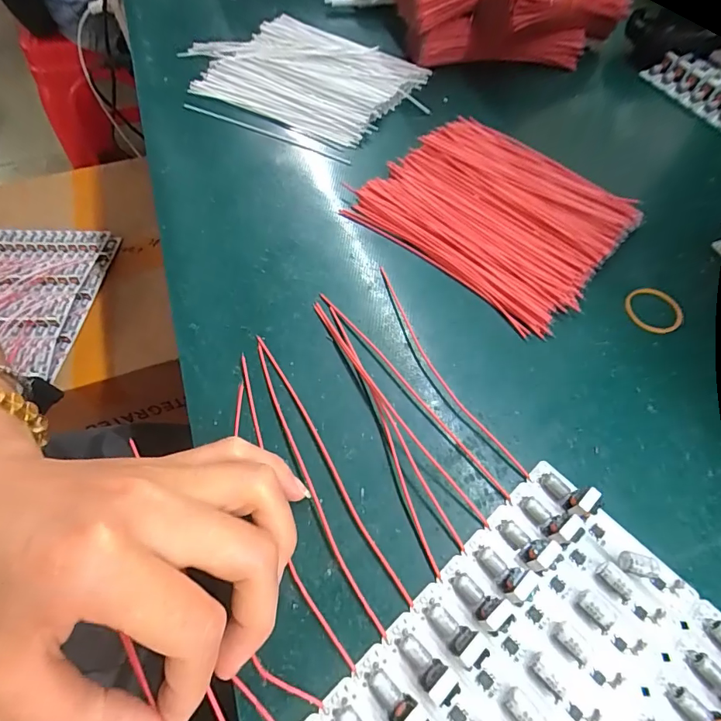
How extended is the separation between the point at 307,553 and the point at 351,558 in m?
0.018

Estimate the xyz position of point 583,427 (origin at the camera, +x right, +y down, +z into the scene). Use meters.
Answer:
(0.110, 0.033, 0.213)

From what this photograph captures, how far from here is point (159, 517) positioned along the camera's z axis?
0.137 meters

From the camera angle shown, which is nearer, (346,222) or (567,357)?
(567,357)

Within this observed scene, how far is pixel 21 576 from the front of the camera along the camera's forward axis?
115 millimetres

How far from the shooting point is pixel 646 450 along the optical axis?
0.680 ft

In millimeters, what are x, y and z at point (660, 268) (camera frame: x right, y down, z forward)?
(192, -59, 277)

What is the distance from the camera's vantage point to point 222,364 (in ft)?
0.730

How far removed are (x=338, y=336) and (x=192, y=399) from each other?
0.080 meters

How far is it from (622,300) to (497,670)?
206 millimetres

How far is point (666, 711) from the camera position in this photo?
15.4cm

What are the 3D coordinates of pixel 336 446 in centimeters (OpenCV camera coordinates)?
(-1.1, 4.0, 20.1)

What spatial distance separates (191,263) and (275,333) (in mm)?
72

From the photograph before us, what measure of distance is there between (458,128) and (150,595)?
13.36 inches

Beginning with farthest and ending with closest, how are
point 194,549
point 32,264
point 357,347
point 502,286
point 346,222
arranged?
point 32,264 → point 346,222 → point 502,286 → point 357,347 → point 194,549

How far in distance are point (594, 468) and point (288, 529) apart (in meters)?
0.142

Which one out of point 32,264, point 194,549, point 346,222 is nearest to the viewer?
point 194,549

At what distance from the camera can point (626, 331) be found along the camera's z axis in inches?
9.65

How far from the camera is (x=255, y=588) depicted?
0.146 metres

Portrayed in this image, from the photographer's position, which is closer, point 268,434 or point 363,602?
point 363,602

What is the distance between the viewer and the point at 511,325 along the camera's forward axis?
24.6 cm

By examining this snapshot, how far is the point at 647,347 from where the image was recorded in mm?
240

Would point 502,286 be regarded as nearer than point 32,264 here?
Yes
